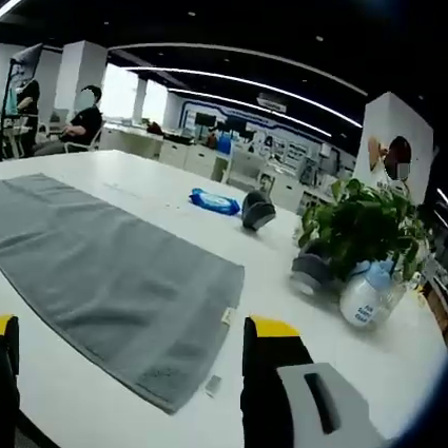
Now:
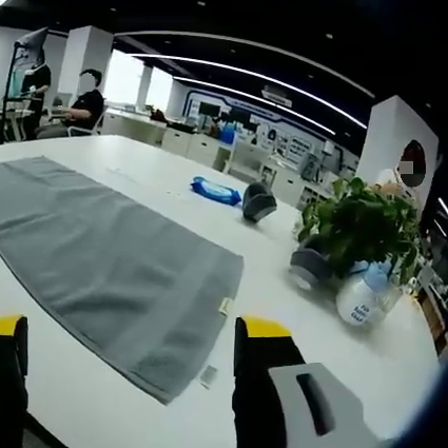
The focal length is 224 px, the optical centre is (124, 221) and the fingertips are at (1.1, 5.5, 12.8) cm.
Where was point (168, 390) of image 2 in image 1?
[172, 401]
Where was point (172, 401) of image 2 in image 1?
[176, 411]
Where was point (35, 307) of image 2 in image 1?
[38, 322]
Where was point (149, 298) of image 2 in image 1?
[152, 311]
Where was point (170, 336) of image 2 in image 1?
[173, 348]
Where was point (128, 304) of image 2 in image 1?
[131, 317]
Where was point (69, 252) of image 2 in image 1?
[70, 268]
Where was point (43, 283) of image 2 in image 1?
[45, 299]
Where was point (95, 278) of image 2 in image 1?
[97, 293]
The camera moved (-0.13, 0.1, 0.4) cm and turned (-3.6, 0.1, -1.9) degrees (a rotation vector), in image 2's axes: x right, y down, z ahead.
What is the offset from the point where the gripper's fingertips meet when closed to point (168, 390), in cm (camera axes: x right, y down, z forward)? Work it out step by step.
In image 1: (172, 401)
Lens distortion: too large to triangulate
Depth ≈ 18.0 cm
Right of the camera ≈ 4.6 cm
Down from the camera ≈ 17.6 cm
From the fingertips = (right, down, depth) - fingertips = (4.6, 17.6, 18.0) - (1.1, 5.5, 12.8) = (3.5, 12.1, 5.2) cm
Would closing now pinch that exact spot? no
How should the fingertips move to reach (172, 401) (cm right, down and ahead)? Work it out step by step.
In image 1: (176, 411)
Lens distortion: too large to triangulate
Depth ≈ 16.9 cm
Right of the camera ≈ 4.9 cm
Down from the camera ≈ 18.3 cm
From the fingertips = (right, down, depth) - fingertips = (4.9, 18.3, 16.9) - (1.1, 5.5, 12.8) = (3.8, 12.8, 4.1) cm
Would closing now pinch that exact spot? no
